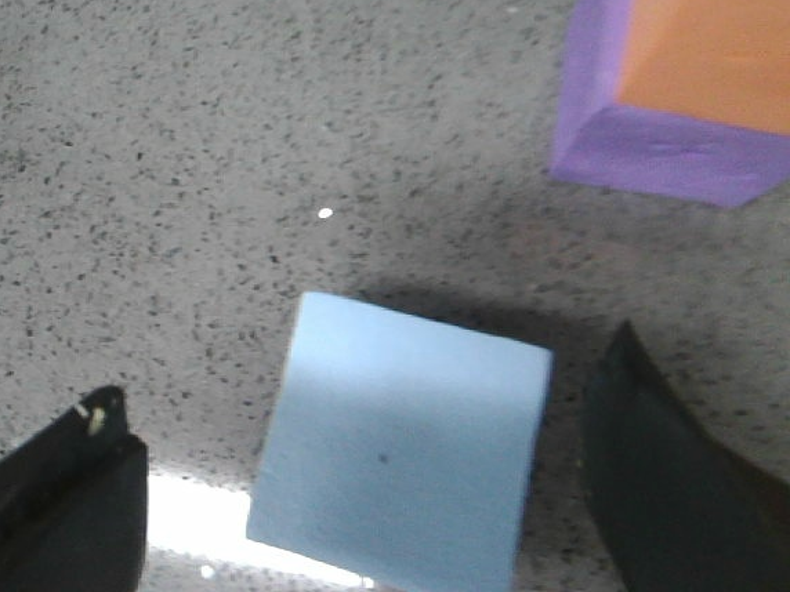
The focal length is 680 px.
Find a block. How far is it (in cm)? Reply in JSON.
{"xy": [403, 442], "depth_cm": 15.4}
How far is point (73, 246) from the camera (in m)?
0.23
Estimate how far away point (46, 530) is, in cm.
8.6
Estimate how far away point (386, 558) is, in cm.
14.9
